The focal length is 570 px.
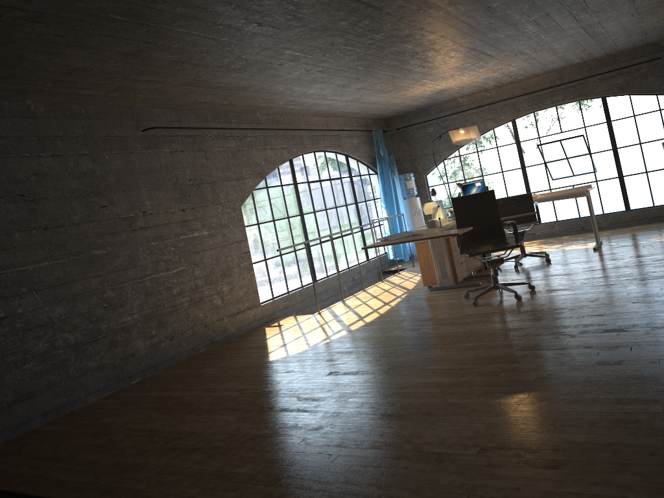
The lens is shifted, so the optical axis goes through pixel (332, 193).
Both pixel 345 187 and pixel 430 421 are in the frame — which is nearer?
pixel 430 421

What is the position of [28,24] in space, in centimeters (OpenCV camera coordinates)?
(-171, -95, 322)

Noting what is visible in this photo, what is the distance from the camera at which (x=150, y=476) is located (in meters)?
2.94

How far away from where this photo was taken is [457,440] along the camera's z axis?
2633 mm

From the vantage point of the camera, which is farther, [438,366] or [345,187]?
[345,187]

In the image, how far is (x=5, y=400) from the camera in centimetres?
413

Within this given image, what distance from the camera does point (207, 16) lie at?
3.64 m

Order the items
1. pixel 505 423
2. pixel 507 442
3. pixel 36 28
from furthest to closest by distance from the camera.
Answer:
pixel 36 28
pixel 505 423
pixel 507 442

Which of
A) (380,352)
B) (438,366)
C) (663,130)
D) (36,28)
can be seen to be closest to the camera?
(36,28)

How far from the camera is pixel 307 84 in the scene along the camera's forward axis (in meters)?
6.18

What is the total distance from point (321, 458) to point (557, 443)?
107 cm

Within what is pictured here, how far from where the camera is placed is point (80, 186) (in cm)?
495

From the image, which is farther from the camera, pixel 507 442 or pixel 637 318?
pixel 637 318

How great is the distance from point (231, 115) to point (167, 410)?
12.2 ft

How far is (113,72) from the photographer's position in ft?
14.4

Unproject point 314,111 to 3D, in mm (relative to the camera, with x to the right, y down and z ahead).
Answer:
(-249, -1139, 7993)

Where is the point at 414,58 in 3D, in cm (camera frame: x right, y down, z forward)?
(86, -141, 597)

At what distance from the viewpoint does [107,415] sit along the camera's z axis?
4207 mm

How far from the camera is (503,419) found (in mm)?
2762

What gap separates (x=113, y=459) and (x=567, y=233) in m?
7.55

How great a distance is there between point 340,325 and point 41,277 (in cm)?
271

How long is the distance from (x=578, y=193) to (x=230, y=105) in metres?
4.29

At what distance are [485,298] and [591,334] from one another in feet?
5.81
